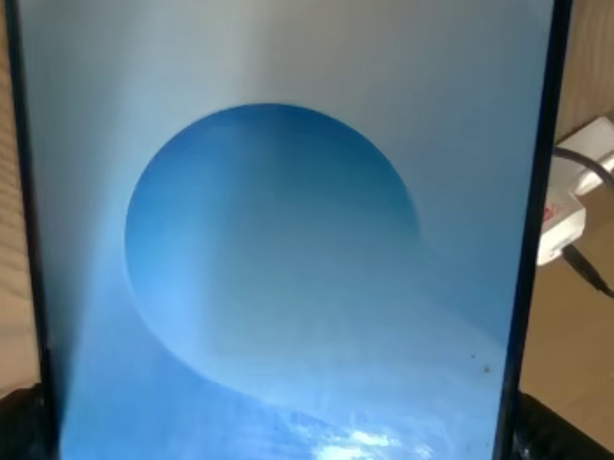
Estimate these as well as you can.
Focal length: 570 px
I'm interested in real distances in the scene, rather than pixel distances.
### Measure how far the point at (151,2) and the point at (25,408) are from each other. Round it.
Close to 6 cm.

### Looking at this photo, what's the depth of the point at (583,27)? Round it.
29 cm or so.

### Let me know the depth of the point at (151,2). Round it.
About 7 cm from the camera.

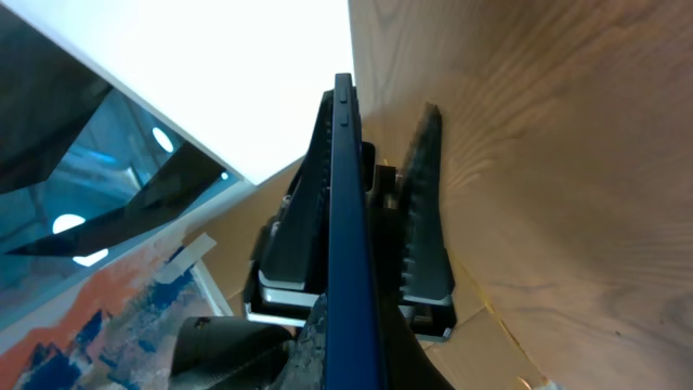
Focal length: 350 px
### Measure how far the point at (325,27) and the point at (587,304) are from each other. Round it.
Close to 56 cm.

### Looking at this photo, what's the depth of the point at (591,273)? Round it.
39 cm or so.

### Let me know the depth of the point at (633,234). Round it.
About 30 cm from the camera.

